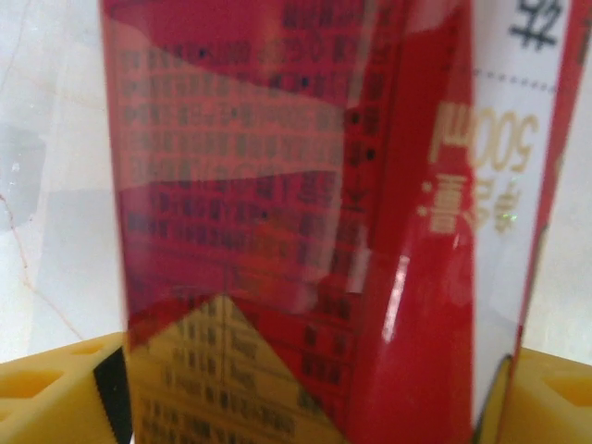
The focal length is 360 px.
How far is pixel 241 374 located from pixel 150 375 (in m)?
0.020

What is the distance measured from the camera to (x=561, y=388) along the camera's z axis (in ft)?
0.234

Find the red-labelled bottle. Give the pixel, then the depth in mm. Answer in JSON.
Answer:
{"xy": [305, 213], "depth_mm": 50}

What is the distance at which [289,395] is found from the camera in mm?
53

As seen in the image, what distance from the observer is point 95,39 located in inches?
4.68

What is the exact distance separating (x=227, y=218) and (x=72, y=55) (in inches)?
4.31

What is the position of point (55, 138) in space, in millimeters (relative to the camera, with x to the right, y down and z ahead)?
(-86, -30, 129)

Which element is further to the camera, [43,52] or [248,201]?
[43,52]

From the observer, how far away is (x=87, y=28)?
11.9 centimetres

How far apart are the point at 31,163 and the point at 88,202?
29 mm

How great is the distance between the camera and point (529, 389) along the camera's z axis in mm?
65

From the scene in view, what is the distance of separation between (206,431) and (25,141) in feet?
0.422

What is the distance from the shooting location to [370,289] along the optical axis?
0.048 metres

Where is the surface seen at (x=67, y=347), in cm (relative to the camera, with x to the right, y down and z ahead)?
(-5.1, 2.8, 8.1)

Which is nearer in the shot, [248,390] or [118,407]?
[248,390]

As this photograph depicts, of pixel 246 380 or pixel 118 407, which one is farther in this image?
pixel 118 407

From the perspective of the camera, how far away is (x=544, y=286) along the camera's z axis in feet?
0.295

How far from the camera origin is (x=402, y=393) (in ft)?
0.164
